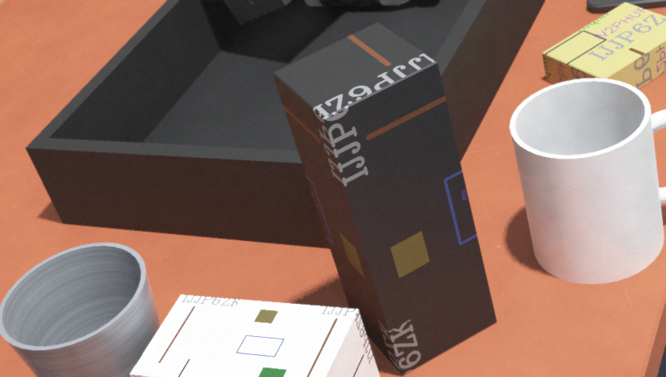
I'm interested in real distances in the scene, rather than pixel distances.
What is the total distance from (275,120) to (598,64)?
0.870 ft

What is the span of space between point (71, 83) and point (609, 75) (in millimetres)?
523

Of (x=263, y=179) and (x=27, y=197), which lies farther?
(x=27, y=197)

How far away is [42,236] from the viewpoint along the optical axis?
0.909 meters

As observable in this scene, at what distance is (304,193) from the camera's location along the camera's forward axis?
780 millimetres

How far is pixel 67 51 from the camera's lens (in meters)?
1.165

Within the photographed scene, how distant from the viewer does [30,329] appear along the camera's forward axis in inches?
27.43

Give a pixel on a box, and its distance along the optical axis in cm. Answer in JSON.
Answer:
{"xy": [389, 192], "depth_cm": 62.4}

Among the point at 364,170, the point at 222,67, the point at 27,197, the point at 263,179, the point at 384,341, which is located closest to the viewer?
the point at 364,170

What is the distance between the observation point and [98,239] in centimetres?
88.6

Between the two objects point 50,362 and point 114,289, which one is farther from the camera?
point 114,289

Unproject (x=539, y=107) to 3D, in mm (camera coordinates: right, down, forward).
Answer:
(128, -51, 722)

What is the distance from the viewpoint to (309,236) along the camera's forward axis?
2.642ft

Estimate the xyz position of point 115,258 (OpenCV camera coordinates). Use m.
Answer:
(-0.132, 0.042, 0.703)

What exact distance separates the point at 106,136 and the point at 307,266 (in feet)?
0.777

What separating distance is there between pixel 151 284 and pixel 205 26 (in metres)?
0.314

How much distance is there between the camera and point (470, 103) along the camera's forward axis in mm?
858

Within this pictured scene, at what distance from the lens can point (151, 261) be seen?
846 mm
